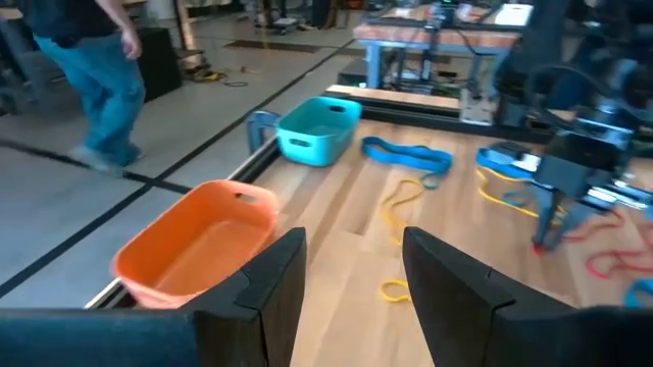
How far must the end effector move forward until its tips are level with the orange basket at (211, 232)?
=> 25.3 cm
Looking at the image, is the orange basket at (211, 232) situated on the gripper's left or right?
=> left
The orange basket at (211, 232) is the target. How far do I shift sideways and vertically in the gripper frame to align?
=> left: 15.0 cm, down: 13.1 cm
